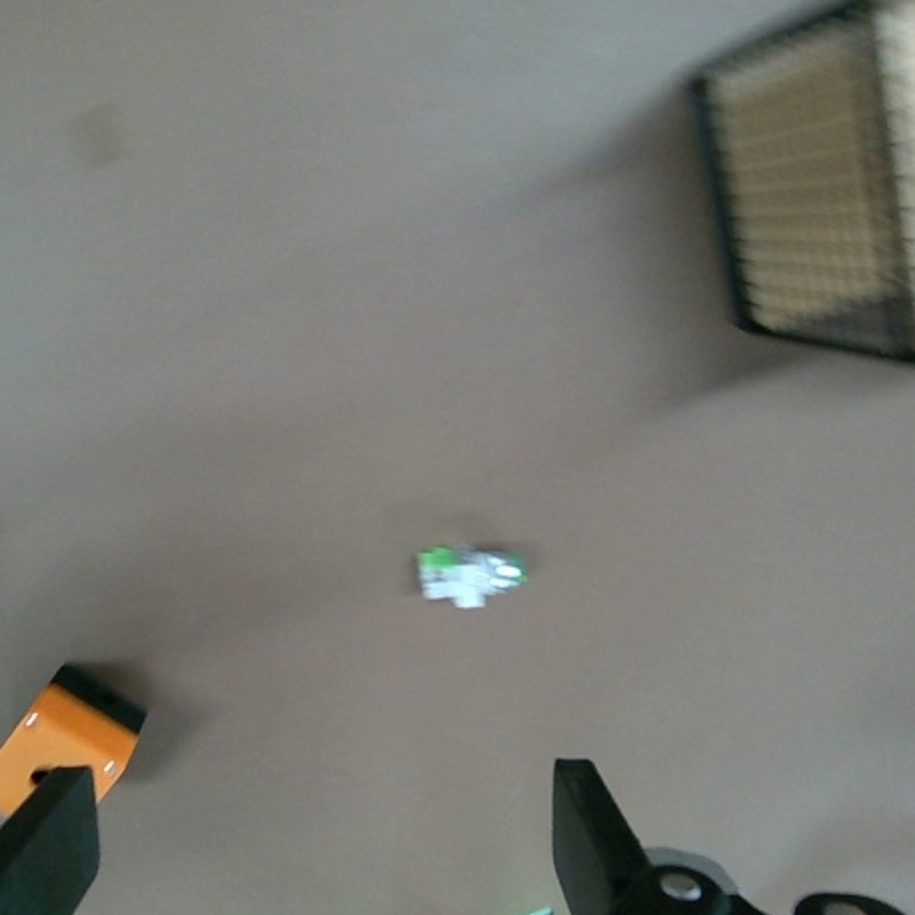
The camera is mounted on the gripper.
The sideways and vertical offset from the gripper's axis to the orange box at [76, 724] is 7 inches to the left and 5 inches down.
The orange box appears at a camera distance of 20 inches.
